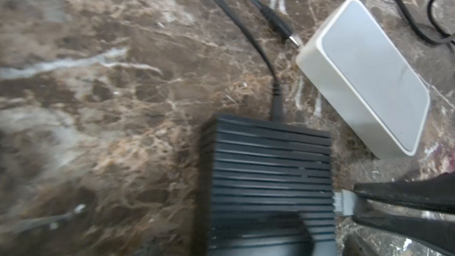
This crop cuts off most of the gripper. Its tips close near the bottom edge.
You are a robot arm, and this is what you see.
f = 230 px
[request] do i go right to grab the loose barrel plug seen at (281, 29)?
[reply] Yes.
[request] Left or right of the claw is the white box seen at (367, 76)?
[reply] Right.
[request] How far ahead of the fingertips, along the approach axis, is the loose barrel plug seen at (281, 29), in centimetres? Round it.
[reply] Approximately 10 centimetres.
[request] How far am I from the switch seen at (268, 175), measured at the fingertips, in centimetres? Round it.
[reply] Approximately 3 centimetres.
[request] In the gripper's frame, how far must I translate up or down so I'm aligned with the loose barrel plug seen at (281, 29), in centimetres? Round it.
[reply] 7 centimetres up.
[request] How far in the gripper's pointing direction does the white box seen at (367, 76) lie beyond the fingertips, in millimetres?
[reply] Approximately 92 millimetres.
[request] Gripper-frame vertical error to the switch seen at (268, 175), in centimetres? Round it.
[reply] 2 centimetres up.
